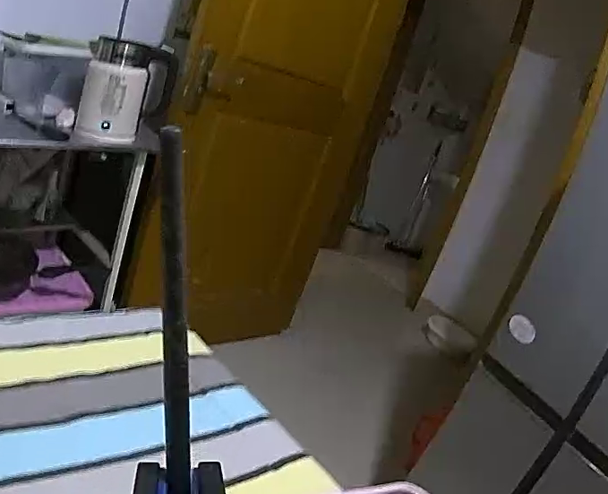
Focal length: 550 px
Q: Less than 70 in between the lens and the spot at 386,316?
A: no
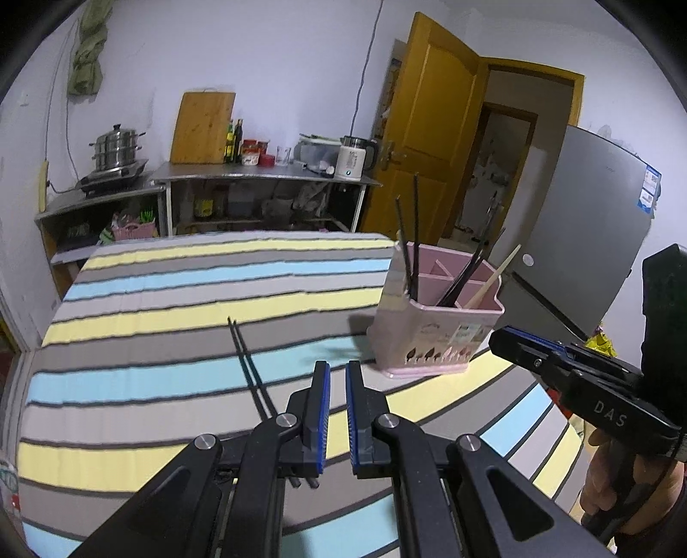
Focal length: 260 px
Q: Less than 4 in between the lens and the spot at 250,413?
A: no
